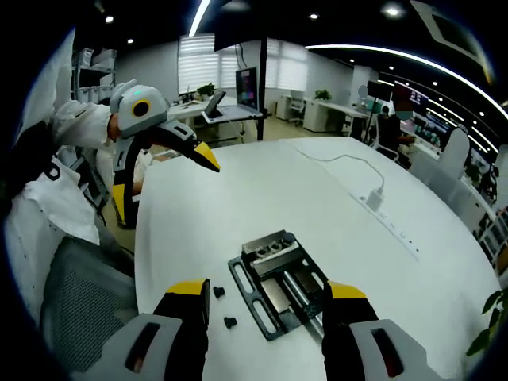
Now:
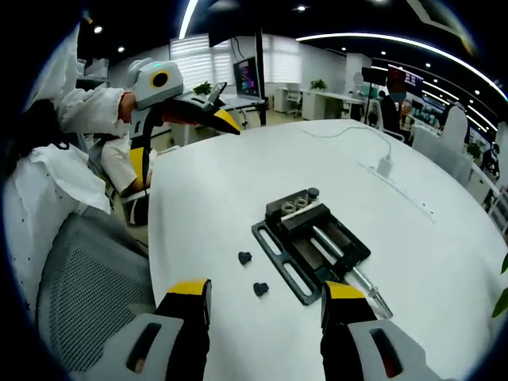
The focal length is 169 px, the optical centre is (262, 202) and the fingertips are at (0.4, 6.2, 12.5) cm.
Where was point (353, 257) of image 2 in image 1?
[316, 306]
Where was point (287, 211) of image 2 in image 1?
[260, 256]
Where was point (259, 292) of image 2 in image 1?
[228, 325]
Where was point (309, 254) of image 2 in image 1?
[277, 297]
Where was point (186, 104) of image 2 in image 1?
[169, 133]
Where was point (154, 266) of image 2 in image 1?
[139, 283]
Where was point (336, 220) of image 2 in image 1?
[312, 261]
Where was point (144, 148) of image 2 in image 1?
[126, 184]
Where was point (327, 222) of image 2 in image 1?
[299, 268]
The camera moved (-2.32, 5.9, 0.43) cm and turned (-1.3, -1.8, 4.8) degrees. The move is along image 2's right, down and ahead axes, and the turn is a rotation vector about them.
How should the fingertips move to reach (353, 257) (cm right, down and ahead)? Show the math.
Match in image 1: (316, 306)
Lens distortion: too large to triangulate
Depth ≈ 17.6 cm
Right of the camera ≈ 11.0 cm
Down from the camera ≈ 6.6 cm
Offset = (right, down, depth) − fingertips = (11.0, 6.6, 17.6) − (0.4, 6.2, 12.5) = (10.6, 0.4, 5.1) cm
Between the fingers? no
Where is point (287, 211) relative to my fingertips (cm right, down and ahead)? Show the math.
Match in image 1: (260, 256)
Lens distortion: small
Without the rotation = (260, 256) rotated by (1.3, 1.8, -4.8) degrees = (270, 252)
Disparity in y = 252 − 211 = 41 px
Pixels from centre = 252 − 202 = 50 px
Depth = (focal length × move down − pixels from centre × move ahead) ÷ disparity = (169 × 5.9 − 50 × 0.43) ÷ 41 = (997.1 − 21.5) ÷ 41 = 975.6 ÷ 41 = 23.8 cm
Right of the camera = (x − centre x) × depth ÷ focal length = (287 − 262) × 23.8 ÷ 169 = 3.5 cm
Down from the camera = (y − centre y) × depth ÷ focal length = (211 − 202) × 23.8 ÷ 169 = 1.3 cm
Offset = (right, down, depth) − fingertips = (3.5, 1.3, 23.8) − (0.4, 6.2, 12.5) = (3.1, -4.9, 11.3) cm
Between the fingers? no
